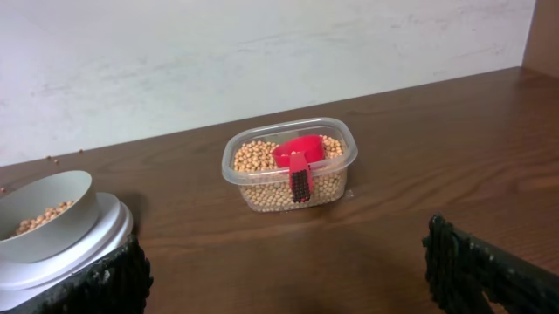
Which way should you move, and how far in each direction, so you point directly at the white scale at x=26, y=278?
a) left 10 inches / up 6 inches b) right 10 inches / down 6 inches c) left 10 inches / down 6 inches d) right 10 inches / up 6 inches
c
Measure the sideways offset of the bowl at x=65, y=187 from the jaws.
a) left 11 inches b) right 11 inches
a
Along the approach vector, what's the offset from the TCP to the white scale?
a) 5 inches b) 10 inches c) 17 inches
a
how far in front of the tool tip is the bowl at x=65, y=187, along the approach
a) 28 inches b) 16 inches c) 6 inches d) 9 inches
d
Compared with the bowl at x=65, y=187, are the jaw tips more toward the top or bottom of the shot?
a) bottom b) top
a
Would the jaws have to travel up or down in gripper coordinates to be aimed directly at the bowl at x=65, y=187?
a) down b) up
a
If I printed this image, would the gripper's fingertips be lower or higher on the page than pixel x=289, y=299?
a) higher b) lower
a
